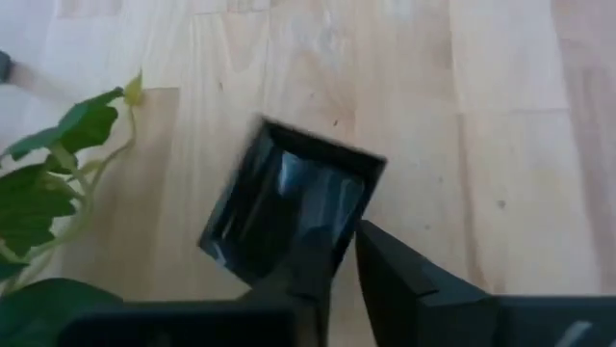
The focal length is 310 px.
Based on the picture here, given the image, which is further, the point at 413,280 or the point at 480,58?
the point at 480,58

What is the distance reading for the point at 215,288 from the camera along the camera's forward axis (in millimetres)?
138

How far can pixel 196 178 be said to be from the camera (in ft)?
0.501

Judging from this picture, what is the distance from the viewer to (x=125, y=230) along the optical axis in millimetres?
151

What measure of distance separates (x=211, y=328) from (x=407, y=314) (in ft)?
0.134

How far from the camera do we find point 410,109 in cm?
14.7

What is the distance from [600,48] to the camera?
14.2 centimetres

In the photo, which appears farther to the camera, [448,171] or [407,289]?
[448,171]

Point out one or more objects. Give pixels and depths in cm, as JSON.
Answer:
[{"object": "square black plate", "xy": [288, 208], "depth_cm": 13.9}]

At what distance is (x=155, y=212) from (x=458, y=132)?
0.484 ft

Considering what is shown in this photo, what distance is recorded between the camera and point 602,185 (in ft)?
0.414

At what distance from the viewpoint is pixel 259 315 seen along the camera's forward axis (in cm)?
3.5

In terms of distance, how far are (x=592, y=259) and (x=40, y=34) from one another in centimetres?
31.3

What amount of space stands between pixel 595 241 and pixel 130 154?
0.213 meters

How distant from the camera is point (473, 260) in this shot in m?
0.126

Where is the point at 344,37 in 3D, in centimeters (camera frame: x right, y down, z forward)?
(1.8, -7.3, 16.2)

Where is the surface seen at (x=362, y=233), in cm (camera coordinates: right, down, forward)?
(1.6, 1.7, 9.4)
